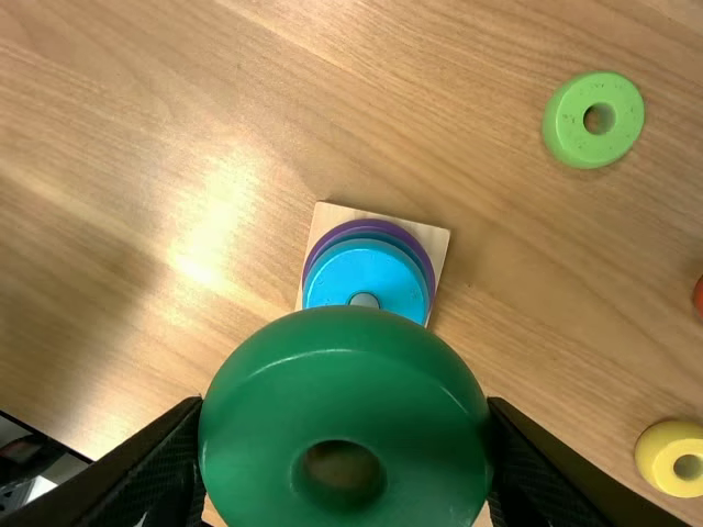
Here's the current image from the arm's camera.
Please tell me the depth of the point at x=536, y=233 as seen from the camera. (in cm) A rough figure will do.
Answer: 27 centimeters
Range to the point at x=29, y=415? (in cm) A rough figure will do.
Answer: 33 centimeters
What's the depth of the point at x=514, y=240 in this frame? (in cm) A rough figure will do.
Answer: 27 centimeters
